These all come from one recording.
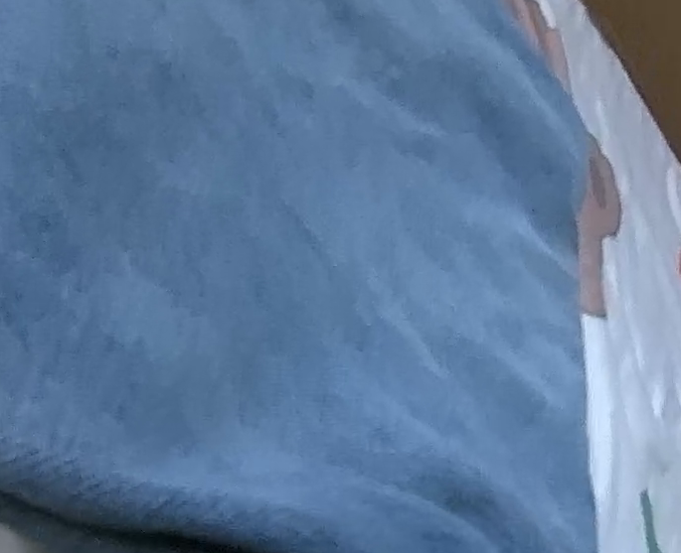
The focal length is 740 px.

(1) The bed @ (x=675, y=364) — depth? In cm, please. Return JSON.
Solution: {"value_cm": 45.7}
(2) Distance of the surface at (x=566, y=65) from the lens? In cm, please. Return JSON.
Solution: {"value_cm": 48.4}
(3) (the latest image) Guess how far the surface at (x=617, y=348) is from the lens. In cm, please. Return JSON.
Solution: {"value_cm": 40.2}
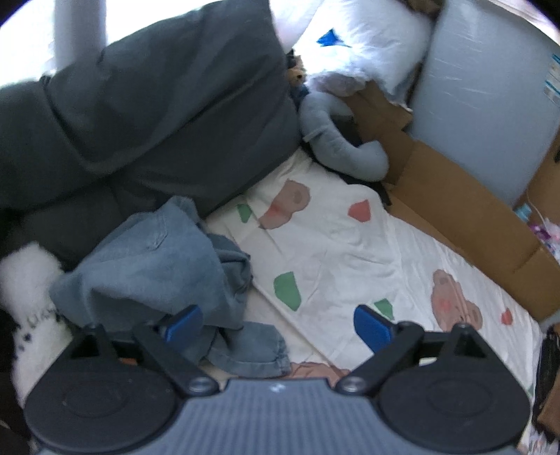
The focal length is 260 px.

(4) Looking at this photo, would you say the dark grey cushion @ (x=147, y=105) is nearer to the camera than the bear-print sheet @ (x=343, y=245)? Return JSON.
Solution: {"value": true}
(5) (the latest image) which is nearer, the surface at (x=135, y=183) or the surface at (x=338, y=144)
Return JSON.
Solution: {"value": "surface at (x=135, y=183)"}
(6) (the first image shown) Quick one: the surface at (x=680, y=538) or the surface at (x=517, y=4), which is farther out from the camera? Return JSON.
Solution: {"value": "surface at (x=517, y=4)"}
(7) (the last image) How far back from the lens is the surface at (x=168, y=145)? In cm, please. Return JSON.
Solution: {"value_cm": 40.6}
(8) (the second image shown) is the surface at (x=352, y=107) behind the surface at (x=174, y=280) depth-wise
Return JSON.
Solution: {"value": true}
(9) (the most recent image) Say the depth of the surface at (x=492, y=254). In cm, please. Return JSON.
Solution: {"value_cm": 61.6}
